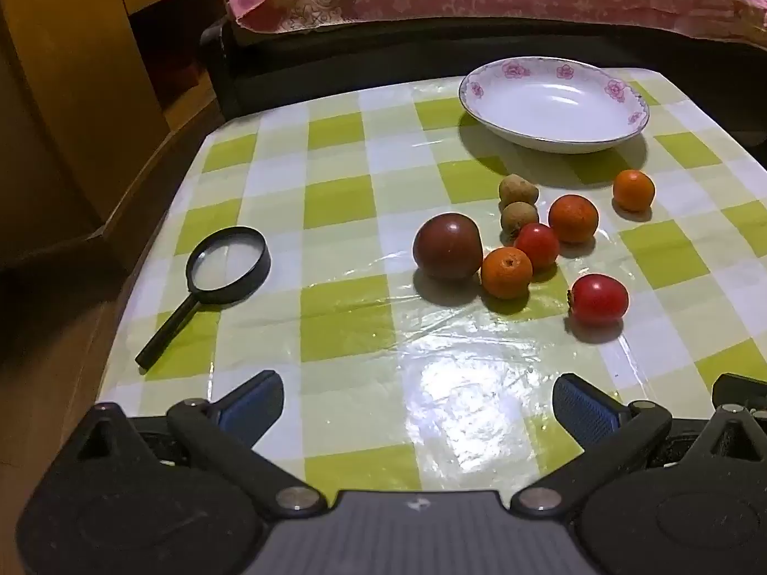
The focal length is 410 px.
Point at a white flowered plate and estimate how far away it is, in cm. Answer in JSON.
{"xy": [542, 103], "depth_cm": 38.2}
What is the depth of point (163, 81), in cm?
93.2
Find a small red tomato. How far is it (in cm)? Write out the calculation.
Pixel: (536, 239)
Edges: (523, 226), (554, 262)
Size in the image = √((554 − 523)² + (262 − 226)²) = 48 px
True size ≈ 3.0 cm
Depth = focal length × true size / size in the image = 410 × 3.0 / 48 = 25.6 cm
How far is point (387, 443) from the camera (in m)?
0.192
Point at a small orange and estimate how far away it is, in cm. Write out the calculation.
Pixel: (505, 271)
Edges: (480, 273), (532, 273)
Size in the image = 532 − 480 = 52 px
True size ≈ 3.0 cm
Depth = focal length × true size / size in the image = 410 × 3.0 / 52 = 23.7 cm
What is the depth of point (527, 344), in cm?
22.3
